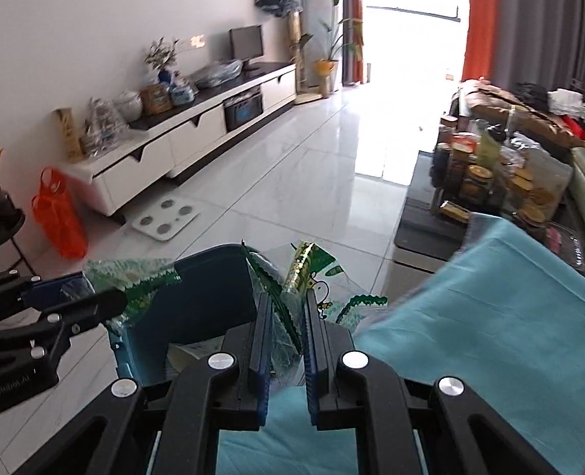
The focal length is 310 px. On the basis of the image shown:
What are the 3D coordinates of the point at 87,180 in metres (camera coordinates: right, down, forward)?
(-0.935, -0.252, 1.198)

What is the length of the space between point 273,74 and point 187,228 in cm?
156.1

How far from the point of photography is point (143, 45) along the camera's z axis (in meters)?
1.492

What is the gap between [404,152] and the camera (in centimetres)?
203.9

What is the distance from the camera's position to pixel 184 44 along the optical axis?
1.777 m

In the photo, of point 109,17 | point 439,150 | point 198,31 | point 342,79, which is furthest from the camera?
point 342,79

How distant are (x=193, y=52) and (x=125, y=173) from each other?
44.75 inches

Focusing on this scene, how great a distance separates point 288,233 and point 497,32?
3.027m

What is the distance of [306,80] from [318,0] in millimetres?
881

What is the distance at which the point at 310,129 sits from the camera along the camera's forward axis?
7.662ft

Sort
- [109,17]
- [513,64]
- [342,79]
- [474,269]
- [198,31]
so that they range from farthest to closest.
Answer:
[342,79]
[513,64]
[198,31]
[109,17]
[474,269]

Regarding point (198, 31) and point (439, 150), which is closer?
point (439, 150)

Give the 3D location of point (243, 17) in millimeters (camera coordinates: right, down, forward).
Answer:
(-408, -1881, 2182)

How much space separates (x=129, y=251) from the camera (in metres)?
1.316

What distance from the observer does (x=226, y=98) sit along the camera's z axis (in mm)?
1869

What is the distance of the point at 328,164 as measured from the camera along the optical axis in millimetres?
1903

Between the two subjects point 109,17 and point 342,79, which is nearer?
point 109,17

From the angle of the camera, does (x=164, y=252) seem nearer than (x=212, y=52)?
Yes

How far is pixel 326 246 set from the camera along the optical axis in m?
1.367

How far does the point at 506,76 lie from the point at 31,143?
3.974m

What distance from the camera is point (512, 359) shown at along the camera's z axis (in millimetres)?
195

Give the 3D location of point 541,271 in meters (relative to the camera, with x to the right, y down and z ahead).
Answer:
(0.265, 0.039, 0.254)

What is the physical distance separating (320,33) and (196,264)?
3.105m
